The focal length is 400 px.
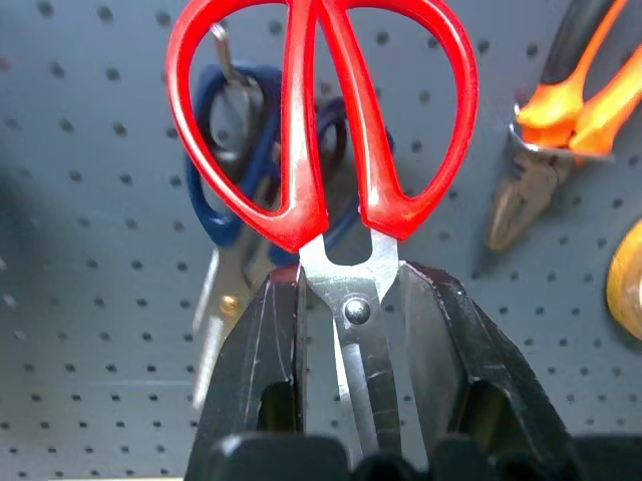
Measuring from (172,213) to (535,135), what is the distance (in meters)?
0.18

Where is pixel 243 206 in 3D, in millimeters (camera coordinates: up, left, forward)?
(9, 19, 99)

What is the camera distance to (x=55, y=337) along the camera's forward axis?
0.23 meters

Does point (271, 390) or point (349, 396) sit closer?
point (271, 390)

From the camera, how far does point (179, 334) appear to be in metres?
0.24

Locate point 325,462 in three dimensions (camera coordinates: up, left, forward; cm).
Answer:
(-3.0, -0.1, 5.4)

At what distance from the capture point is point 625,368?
265mm

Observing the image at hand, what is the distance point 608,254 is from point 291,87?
220mm

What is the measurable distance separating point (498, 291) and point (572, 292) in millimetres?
48

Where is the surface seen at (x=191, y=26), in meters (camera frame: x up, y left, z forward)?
(0.057, 0.034, 0.104)

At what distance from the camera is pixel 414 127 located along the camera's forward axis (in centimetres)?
19.4

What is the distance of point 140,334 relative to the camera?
23.5 cm

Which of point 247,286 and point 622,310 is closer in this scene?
point 247,286

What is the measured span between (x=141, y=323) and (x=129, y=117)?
117 mm

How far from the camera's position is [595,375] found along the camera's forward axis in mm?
266

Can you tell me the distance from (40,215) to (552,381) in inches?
12.85

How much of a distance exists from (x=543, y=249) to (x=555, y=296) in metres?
0.04

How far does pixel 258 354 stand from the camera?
0.07m

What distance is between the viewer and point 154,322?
23.2 centimetres

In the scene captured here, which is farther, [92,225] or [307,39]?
[92,225]

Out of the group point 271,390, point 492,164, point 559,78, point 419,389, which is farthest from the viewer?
point 492,164

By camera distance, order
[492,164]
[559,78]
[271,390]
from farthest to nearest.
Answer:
[492,164] → [559,78] → [271,390]

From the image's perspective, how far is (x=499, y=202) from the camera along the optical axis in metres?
0.19
